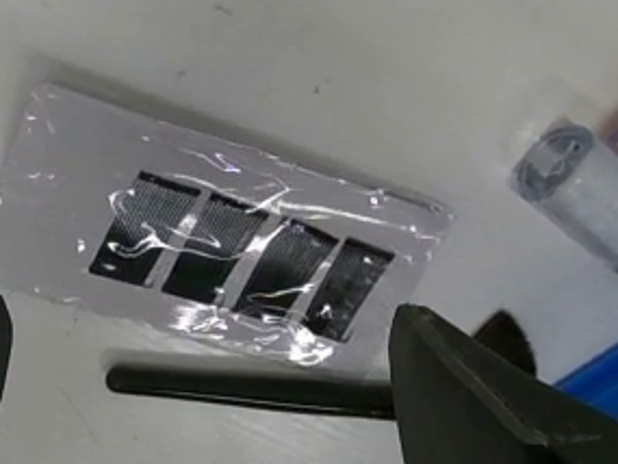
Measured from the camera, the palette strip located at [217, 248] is 324 millimetres away.
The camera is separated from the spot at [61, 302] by 315 millimetres.
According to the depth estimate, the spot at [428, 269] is 356 millimetres from the camera.
